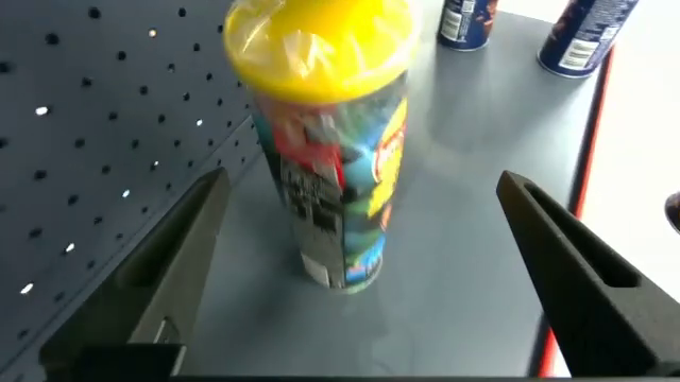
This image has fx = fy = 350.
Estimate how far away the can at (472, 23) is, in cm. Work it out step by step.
Actual span ≈ 5.9 cm
Opposite edges: (441, 19), (491, 27)
Span in pixels = √((491 − 441)² + (27 − 19)²) = 51 px
Depth = focal length × actual span / span in pixels = 350 × 5.9 / 51 = 40.5 cm
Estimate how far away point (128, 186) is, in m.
0.242
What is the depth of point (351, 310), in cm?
27.0
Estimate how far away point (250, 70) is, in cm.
12.0
